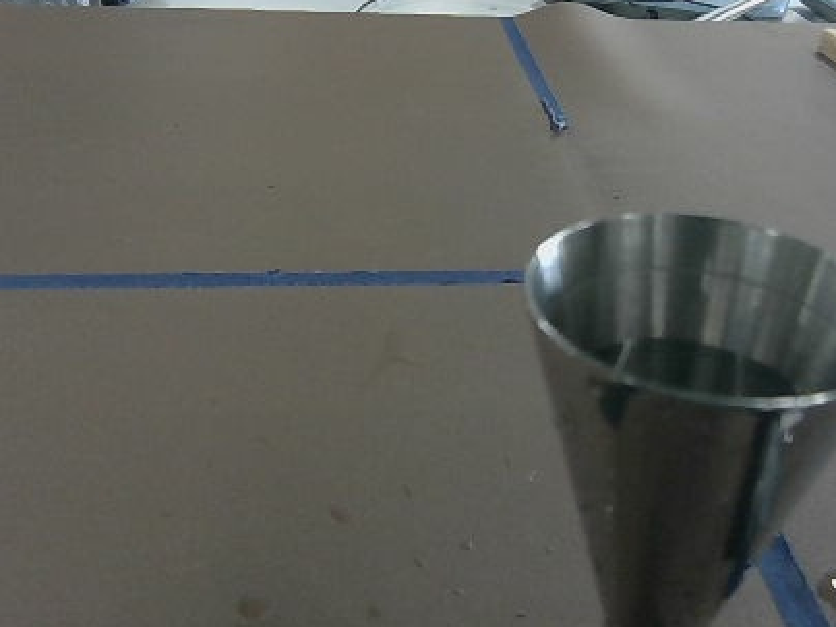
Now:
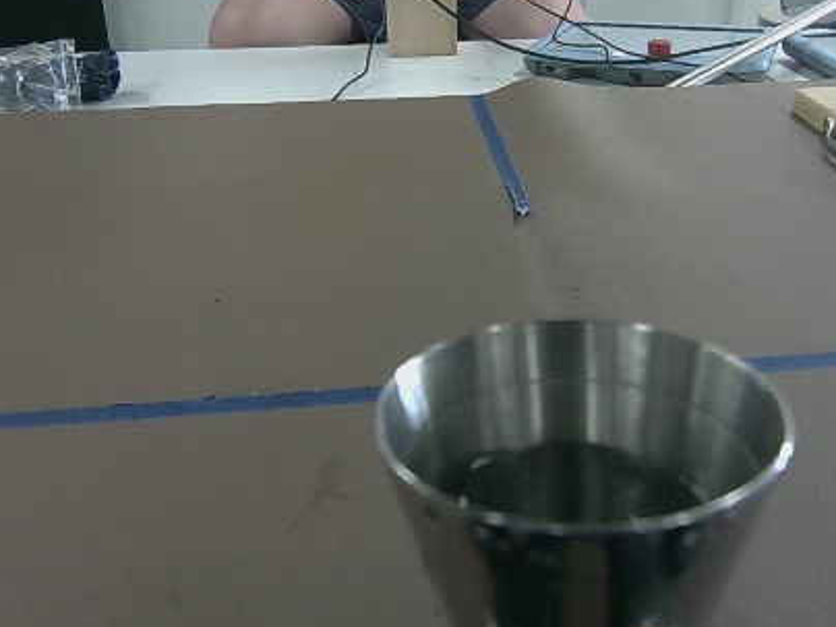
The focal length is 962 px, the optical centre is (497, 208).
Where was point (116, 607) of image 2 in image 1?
[207, 443]
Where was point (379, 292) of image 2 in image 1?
[427, 189]
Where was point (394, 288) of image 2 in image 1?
[441, 186]
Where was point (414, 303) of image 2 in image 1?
[462, 200]
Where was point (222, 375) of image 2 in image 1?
[284, 253]
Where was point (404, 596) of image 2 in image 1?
[475, 448]
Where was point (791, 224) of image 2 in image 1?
[820, 152]
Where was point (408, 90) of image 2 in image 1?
[426, 14]
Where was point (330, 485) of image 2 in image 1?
[396, 352]
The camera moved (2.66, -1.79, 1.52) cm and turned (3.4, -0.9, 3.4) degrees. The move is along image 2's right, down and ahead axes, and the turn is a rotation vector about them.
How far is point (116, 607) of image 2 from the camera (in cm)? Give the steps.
Same point in image 1: (207, 443)
Lens distortion: small
Corrected for the turn = (207, 443) rotated by (-3.4, 0.9, -3.4) degrees = (235, 520)
Shift in x = 235 - 116 = 119 px
Pixels from centre = 235 - 497 = -262 px
Depth = (focal length * move right - pixels from centre * move ahead) / shift = (962 * 2.66 - (-262) * 1.52) / 119 = (2558.92 - (-398.24)) / 119 = 2957.16 / 119 = 24.9 cm
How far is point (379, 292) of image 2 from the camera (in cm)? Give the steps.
Same point in image 1: (427, 189)
Lens distortion: small
Corrected for the turn = (427, 189) rotated by (-3.4, 0.9, -3.4) degrees = (443, 250)
Shift in x = 443 - 379 = 64 px
Pixels from centre = 443 - 497 = -54 px
Depth = (focal length * move right - pixels from centre * move ahead) / shift = (962 * 2.66 - (-54) * 1.52) / 64 = (2558.92 - (-82.08)) / 64 = 2641 / 64 = 41.3 cm
